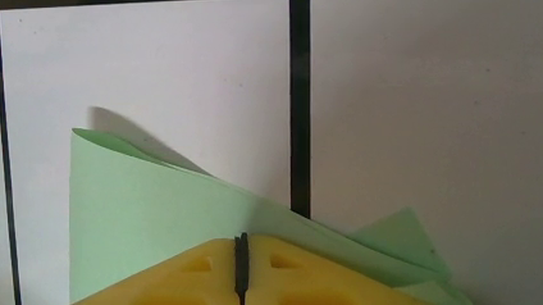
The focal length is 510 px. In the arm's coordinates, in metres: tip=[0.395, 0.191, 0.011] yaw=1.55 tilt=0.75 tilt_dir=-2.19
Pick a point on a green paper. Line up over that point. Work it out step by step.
Green paper: at (144, 209)
Where the gripper would land: (251, 262)
Offset right in the image ≈ -0.028 m
Offset up in the image ≈ 0.005 m
Image right, in the arm's axes = (cos(yaw), sin(yaw)) = (cos(1.55), sin(1.55)) = (0.021, 1.000)
Image up, in the arm's axes = (-sin(yaw), cos(yaw)) = (-1.000, 0.021)
Move = offset right × image right + offset up × image up = -0.028 × (0.021, 1.000) + 0.005 × (-1.000, 0.021) = (-0.006, -0.028) m
Goal = tip + move = (0.395, 0.191) + (-0.006, -0.028) = (0.389, 0.163) m
Distance to move = √((-0.006)² + (-0.028)²) = 0.029 m
Lined up before the move (within 0.02 m)? 0.029 ≥ 0.02, so no
